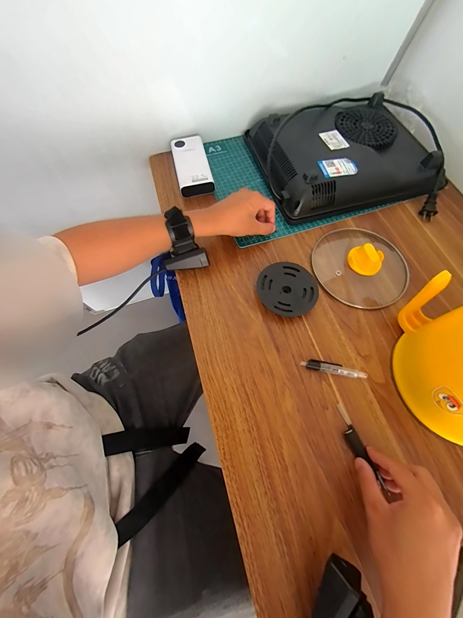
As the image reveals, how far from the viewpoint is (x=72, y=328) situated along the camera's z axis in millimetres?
1178

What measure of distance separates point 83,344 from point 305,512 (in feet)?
3.863

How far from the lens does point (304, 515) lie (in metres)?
0.288

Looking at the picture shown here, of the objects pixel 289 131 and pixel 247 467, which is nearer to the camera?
pixel 247 467

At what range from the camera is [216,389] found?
1.131 feet

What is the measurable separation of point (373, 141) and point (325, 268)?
30.1 cm

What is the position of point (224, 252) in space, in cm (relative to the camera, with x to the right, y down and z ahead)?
(-1.3, -9.8, 43.9)

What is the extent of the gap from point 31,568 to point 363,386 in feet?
1.335

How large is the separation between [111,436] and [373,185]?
64.8 cm

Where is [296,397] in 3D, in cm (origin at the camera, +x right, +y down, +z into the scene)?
(8.9, 12.0, 34.0)

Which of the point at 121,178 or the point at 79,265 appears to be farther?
the point at 121,178

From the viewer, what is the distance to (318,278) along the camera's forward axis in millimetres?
418

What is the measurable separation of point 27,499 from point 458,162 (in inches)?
37.53

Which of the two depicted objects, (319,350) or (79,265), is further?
(319,350)

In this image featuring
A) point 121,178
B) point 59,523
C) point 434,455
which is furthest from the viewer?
point 121,178

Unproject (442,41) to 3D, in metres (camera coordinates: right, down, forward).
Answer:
(0.413, -0.525, 0.492)

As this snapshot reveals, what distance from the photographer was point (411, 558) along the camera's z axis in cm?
21.3

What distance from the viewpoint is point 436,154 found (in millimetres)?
470

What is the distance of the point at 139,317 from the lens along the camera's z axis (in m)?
1.199

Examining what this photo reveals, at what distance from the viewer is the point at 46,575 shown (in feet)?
0.787

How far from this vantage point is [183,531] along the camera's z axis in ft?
1.274

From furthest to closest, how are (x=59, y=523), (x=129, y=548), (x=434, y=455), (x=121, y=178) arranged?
(x=121, y=178) → (x=129, y=548) → (x=434, y=455) → (x=59, y=523)

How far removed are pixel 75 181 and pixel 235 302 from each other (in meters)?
0.496
